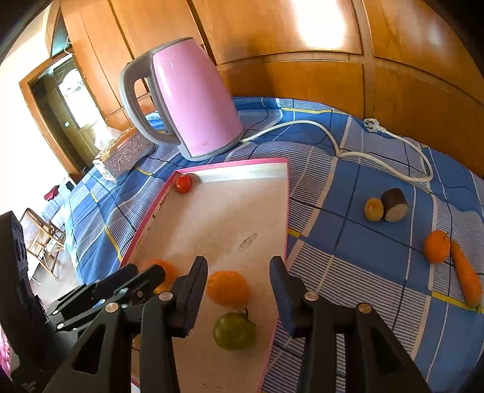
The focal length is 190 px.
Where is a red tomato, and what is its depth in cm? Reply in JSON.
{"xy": [183, 183], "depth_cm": 28.3}
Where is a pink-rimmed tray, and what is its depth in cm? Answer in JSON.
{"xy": [229, 164], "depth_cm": 26.5}
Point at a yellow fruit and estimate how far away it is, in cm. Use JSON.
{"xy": [373, 209], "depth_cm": 17.1}
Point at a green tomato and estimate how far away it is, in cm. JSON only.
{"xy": [234, 331], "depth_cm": 11.9}
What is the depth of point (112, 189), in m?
0.434
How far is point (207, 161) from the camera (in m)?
0.341
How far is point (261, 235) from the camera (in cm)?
20.3
